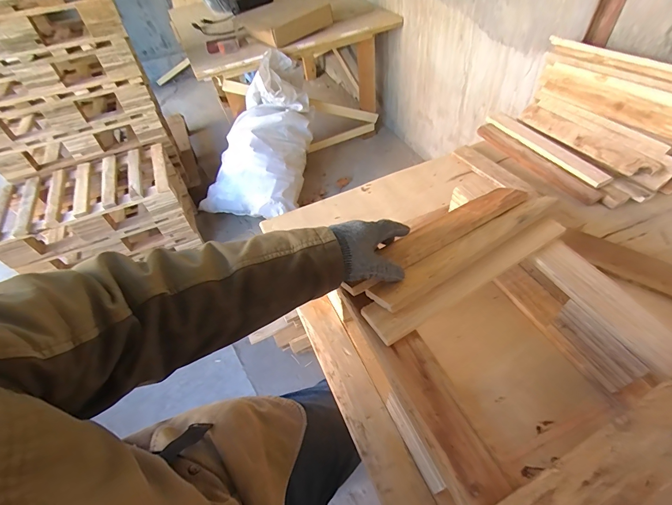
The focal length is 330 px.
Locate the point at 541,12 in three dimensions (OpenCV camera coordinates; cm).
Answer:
(61.2, -71.4, 99.5)

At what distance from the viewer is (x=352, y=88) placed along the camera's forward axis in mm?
2460

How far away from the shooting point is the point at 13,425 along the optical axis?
0.601ft

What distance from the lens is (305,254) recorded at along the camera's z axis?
1.290 ft

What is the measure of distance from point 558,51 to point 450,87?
0.626 meters

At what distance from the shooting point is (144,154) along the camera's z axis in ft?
4.835

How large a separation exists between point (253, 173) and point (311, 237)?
116.2 centimetres

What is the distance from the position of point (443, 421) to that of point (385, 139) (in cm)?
185.4

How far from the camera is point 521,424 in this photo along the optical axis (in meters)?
0.475

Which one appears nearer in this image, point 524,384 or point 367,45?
point 524,384

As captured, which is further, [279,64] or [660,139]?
[279,64]

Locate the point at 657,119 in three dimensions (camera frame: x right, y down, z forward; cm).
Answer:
(68.6, -28.3, 71.3)

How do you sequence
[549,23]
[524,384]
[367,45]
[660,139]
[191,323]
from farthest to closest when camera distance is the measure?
[367,45] → [549,23] → [660,139] → [524,384] → [191,323]

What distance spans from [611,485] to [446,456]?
0.151 meters

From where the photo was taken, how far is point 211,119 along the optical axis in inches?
96.99

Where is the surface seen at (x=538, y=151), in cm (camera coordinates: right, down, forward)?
(50.1, -25.1, 82.8)

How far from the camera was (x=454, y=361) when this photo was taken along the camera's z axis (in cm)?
54.1

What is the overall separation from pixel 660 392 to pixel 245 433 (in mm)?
512

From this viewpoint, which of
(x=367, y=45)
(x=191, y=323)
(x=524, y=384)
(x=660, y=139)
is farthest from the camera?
(x=367, y=45)

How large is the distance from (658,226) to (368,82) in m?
1.591

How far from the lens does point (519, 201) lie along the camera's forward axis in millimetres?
551

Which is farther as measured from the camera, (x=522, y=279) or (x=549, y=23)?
(x=549, y=23)

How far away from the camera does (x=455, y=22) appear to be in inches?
51.90
